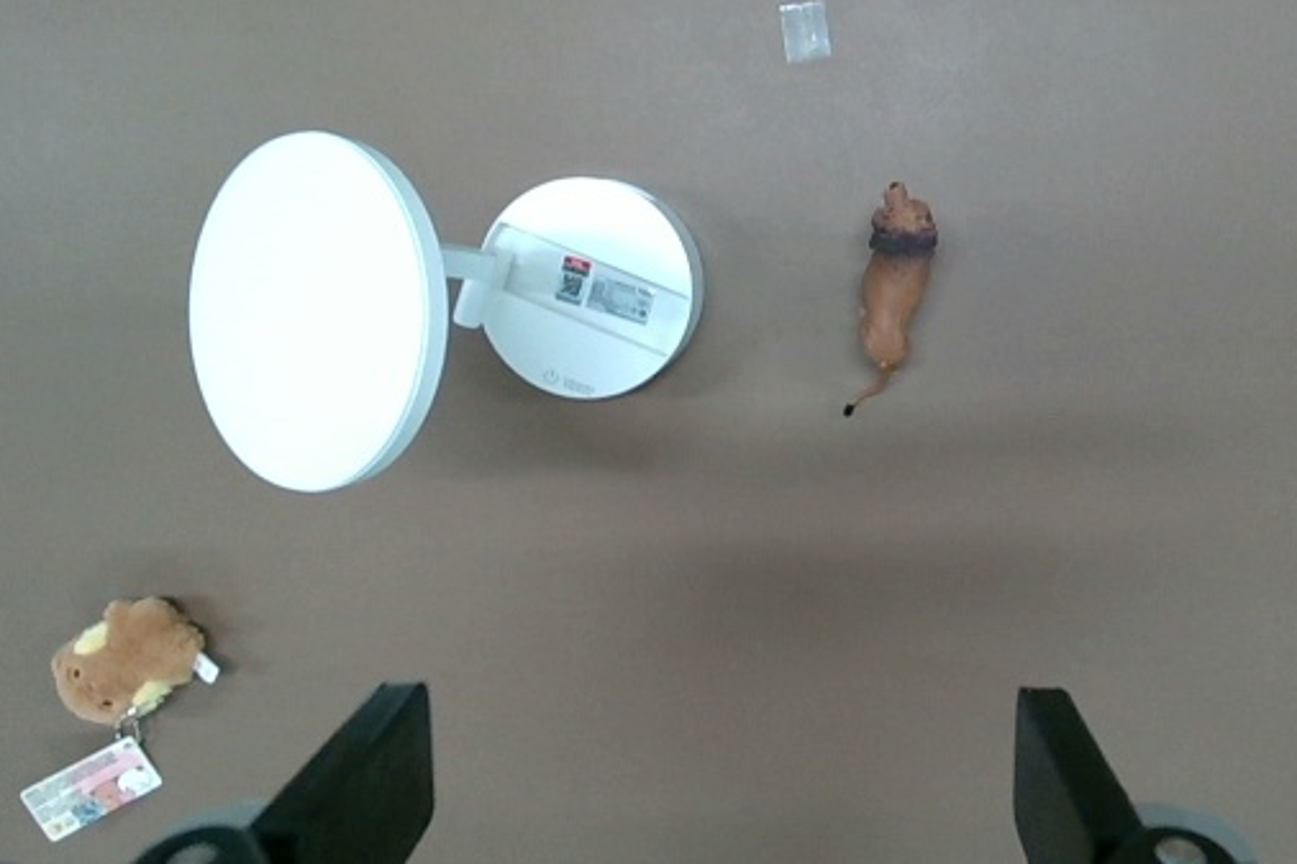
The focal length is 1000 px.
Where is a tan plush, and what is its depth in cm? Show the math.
Location: (124, 662)
Edges: (96, 627), (163, 701)
Apparent span = √((163 - 96)² + (701 - 627)²) = 100 px
Real span ≈ 5.7 cm
Depth = focal length · real span / apparent span = 1000 · 5.7 / 100 = 57.0 cm
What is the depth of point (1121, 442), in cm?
54.3
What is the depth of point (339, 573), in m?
0.585
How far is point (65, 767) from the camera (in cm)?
61.4
